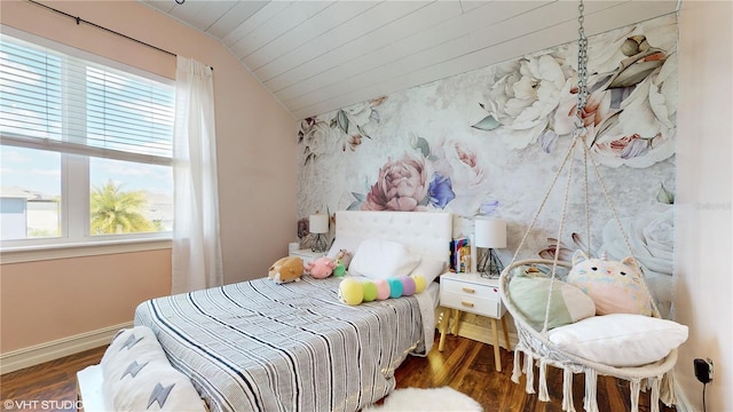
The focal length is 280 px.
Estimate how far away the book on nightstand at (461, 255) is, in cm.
249.6
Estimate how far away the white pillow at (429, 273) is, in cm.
251.4
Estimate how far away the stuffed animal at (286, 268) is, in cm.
250.0
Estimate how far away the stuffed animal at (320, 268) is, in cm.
264.1
